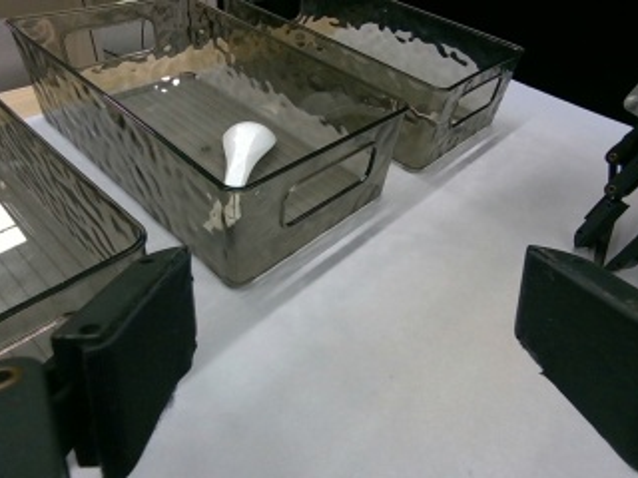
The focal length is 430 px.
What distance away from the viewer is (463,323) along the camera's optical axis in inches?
10.27

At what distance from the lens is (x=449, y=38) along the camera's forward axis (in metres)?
0.44

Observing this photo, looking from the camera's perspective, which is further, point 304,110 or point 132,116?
point 304,110

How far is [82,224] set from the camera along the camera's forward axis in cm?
23.7

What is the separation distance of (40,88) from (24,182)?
3.49 inches

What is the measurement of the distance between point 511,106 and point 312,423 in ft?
1.40

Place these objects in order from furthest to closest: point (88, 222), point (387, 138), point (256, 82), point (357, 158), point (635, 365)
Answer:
1. point (256, 82)
2. point (357, 158)
3. point (387, 138)
4. point (88, 222)
5. point (635, 365)

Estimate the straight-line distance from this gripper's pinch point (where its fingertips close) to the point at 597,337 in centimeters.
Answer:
5.6

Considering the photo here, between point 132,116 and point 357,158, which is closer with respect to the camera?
point 132,116

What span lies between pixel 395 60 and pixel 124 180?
0.34 metres

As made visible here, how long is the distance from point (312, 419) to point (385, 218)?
0.16m

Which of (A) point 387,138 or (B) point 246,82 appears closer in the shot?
(A) point 387,138

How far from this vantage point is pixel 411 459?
0.20 meters

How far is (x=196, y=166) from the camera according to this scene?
0.22 m

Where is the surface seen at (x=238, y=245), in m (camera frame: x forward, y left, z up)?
(0.233, 0.043, -0.004)

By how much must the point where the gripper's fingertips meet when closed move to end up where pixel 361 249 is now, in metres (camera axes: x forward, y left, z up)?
(0.183, -0.019, 0.000)

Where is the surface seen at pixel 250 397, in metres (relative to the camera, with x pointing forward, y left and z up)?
(0.213, 0.034, -0.078)

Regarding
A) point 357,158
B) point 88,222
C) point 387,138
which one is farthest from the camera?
point 357,158

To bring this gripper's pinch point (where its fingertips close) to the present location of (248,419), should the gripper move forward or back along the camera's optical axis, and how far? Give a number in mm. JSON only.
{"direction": "forward", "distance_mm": 92}

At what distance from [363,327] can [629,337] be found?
188 mm

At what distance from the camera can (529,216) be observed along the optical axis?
1.133 feet

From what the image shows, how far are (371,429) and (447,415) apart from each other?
0.04 metres

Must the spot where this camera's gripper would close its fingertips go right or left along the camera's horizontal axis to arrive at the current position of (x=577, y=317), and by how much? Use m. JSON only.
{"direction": "right", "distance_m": 0.036}

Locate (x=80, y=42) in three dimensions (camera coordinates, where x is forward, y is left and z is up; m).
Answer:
(0.358, 0.198, 0.163)

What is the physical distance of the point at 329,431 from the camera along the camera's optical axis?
20.6 cm

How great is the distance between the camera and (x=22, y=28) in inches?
12.66

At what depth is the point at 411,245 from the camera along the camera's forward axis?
0.30 meters
